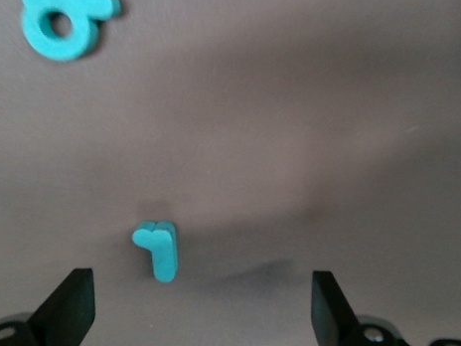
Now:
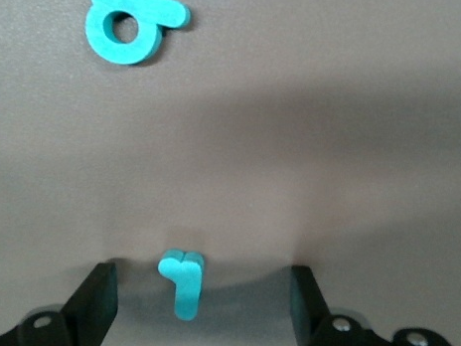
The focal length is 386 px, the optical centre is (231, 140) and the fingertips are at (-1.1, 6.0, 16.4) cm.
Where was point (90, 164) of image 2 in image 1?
[58, 155]
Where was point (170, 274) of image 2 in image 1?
[144, 244]
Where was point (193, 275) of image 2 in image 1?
[166, 243]
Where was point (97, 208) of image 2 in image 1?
[68, 194]
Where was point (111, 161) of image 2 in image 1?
[75, 150]
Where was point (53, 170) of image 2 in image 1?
[24, 165]
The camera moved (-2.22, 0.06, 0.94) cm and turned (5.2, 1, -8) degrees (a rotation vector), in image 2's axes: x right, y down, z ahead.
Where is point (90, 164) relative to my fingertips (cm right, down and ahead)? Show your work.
Match in image 1: (58, 155)
Lens distortion: small
Corrected for the turn = (58, 155) rotated by (-5.2, -1, 8) degrees = (46, 165)
Disparity in x = 46 - 90 = -44 px
Pixels from centre = 46 - 231 = -185 px
Depth = (focal length × move right - pixels from centre × move ahead) / disparity = (386 × (-2.22) - (-185) × 0.94) / (-44) = (-856.92 - (-173.9)) / (-44) = -683.02 / (-44) = 15.5 cm
Right of the camera = (x - centre x) × depth / focal length = (90 - 231) × 15.5 / 386 = -5.7 cm
Down from the camera = (y - centre y) × depth / focal length = (164 - 140) × 15.5 / 386 = 1.0 cm
Offset = (right, down, depth) - fingertips = (-5.7, 1.0, 15.5) - (-1.1, 6.0, 16.4) = (-4.6, -5.0, -0.9) cm
Between the fingers? no
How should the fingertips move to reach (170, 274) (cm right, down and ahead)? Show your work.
Match in image 1: (144, 244)
Lens distortion: small
Corrected for the turn = (144, 244) rotated by (-5.2, -1, 8) degrees = (118, 269)
Disparity in x = 118 - 170 = -52 px
Pixels from centre = 118 - 231 = -113 px
Depth = (focal length × move right - pixels from centre × move ahead) / disparity = (386 × (-2.22) - (-113) × 0.94) / (-52) = (-856.92 - (-106.22)) / (-52) = -750.7 / (-52) = 14.4 cm
Right of the camera = (x - centre x) × depth / focal length = (170 - 231) × 14.4 / 386 = -2.3 cm
Down from the camera = (y - centre y) × depth / focal length = (274 - 140) × 14.4 / 386 = 5.0 cm
Offset = (right, down, depth) - fingertips = (-2.3, 5.0, 14.4) - (-1.1, 6.0, 16.4) = (-1.2, -1.0, -2.0) cm
Between the fingers? maybe
